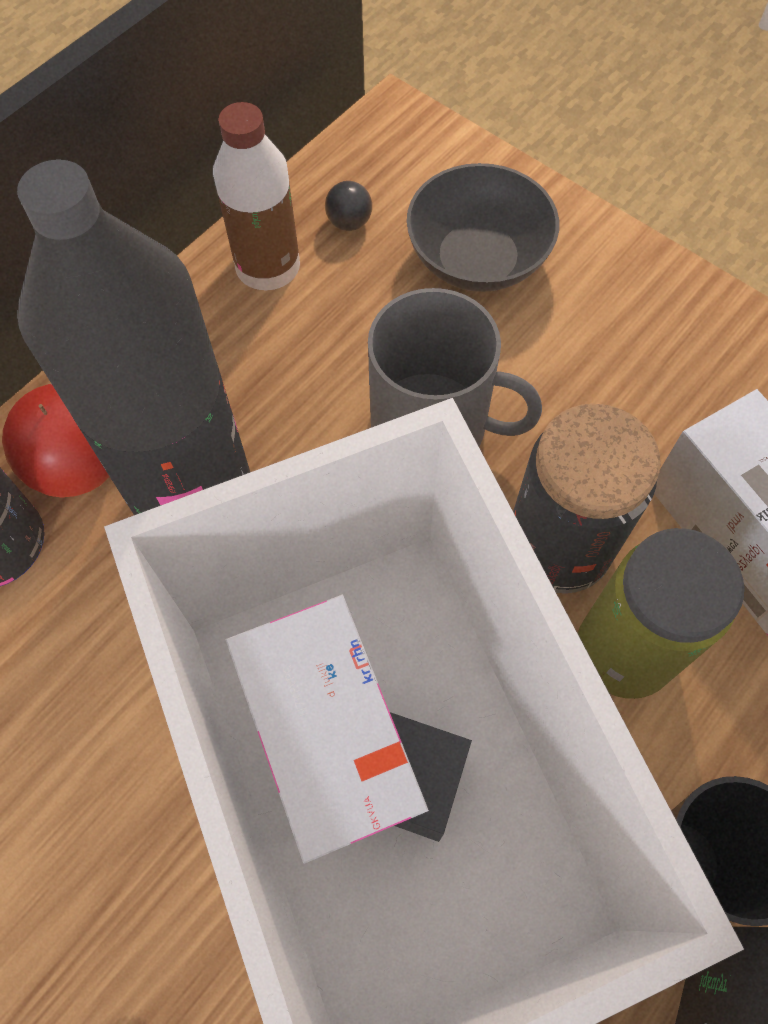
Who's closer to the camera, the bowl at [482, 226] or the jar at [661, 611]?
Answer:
the jar
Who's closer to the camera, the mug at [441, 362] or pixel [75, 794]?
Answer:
pixel [75, 794]
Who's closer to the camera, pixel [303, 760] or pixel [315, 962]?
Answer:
pixel [303, 760]
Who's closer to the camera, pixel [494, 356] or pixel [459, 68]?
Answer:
pixel [494, 356]
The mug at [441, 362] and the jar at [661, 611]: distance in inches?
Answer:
11.2 inches
